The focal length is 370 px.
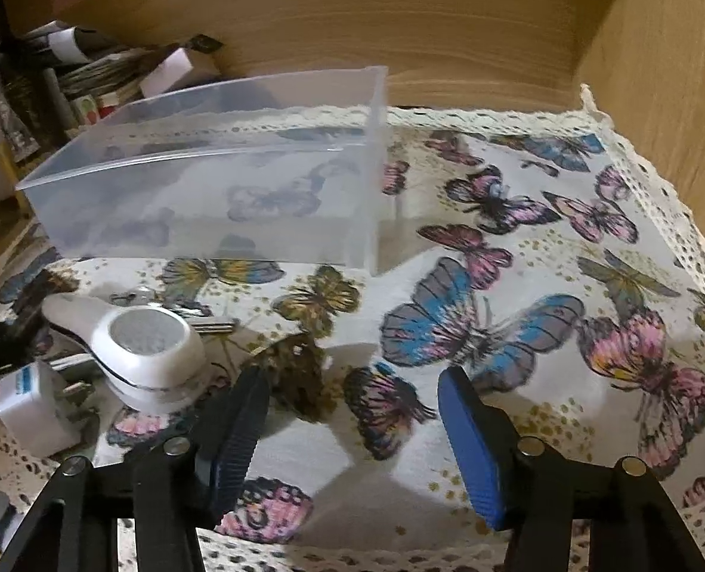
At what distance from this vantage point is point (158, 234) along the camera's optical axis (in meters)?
0.20

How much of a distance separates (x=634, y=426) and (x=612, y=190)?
21.5 centimetres

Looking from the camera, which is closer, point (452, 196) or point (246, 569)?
point (246, 569)

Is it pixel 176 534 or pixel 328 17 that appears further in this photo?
pixel 328 17

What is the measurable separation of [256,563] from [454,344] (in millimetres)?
121

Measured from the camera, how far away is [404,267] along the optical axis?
0.20 meters

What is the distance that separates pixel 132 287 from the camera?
0.20 meters

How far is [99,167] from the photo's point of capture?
0.17 metres

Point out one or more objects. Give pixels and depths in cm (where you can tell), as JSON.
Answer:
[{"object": "cloth", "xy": [629, 307], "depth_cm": 14.5}, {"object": "clear box", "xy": [218, 188]}]

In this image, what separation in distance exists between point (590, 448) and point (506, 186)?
19.5cm

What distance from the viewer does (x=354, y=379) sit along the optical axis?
0.15m

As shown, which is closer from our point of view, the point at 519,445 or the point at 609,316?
the point at 519,445

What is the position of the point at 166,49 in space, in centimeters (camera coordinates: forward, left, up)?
(31.4, 21.1, 26.8)

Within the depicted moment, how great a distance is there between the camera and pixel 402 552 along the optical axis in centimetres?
9.7

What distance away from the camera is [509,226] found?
21.7 cm

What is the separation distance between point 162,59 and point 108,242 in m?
0.25

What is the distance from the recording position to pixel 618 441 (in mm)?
114

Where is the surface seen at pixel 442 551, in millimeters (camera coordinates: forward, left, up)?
(96, -30, -88)
